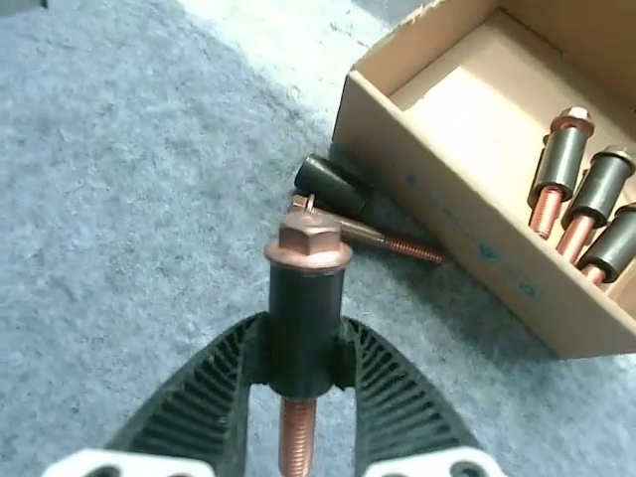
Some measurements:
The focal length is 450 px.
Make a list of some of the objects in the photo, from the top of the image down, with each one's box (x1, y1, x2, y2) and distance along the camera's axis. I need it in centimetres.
- cardboard box: [333, 0, 636, 358]; 24.2 cm
- copper bolt: [551, 106, 595, 139]; 22.8 cm
- copper bolt: [529, 186, 563, 239]; 21.6 cm
- copper bolt: [289, 195, 444, 263]; 20.4 cm
- copper bolt: [265, 211, 352, 271]; 10.1 cm
- copper bolt: [556, 215, 595, 263]; 21.3 cm
- copper bolt: [581, 264, 606, 286]; 20.7 cm
- copper bolt: [279, 398, 316, 477]; 11.5 cm

